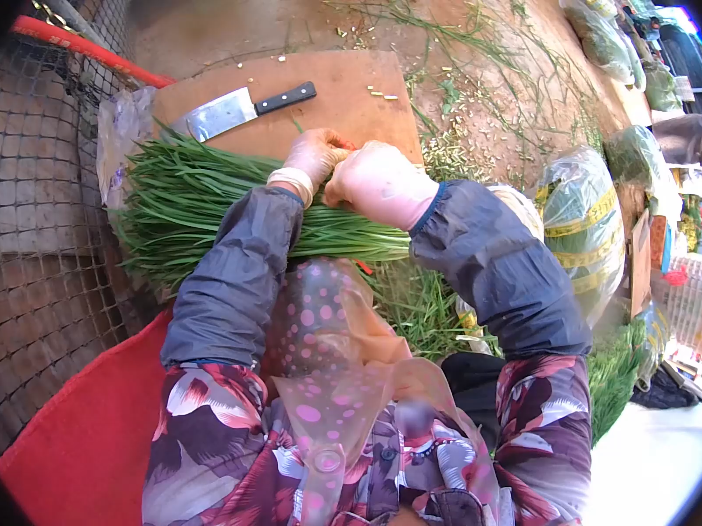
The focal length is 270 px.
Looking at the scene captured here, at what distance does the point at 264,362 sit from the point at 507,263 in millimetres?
341

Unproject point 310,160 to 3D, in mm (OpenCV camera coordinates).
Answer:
(-46, -115, 285)

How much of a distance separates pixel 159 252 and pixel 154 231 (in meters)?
0.032

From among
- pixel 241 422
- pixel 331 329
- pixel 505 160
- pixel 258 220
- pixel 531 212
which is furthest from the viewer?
pixel 505 160

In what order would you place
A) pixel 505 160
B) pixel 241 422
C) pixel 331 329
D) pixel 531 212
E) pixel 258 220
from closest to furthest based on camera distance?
pixel 241 422
pixel 258 220
pixel 331 329
pixel 531 212
pixel 505 160

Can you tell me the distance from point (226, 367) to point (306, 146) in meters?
0.248

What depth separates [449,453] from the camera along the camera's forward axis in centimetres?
16.8

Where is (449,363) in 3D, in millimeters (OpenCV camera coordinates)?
(253, 258, 623)

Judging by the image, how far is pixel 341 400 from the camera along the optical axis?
25.2cm

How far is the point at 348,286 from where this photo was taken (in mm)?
337

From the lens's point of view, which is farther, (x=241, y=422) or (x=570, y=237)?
(x=570, y=237)

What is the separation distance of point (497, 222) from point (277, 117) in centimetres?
35.3

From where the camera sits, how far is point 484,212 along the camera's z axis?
208 mm

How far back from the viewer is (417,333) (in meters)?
0.637

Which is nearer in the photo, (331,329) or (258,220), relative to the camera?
(258,220)

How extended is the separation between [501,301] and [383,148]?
184 millimetres

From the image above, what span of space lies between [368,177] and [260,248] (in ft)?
0.397

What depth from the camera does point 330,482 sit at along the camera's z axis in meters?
0.142

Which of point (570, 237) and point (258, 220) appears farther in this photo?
point (570, 237)

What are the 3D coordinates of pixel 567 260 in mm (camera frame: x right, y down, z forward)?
(714, -6, 678)

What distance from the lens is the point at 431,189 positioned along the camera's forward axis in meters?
0.229

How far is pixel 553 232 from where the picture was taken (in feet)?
2.220

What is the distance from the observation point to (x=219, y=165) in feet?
1.061
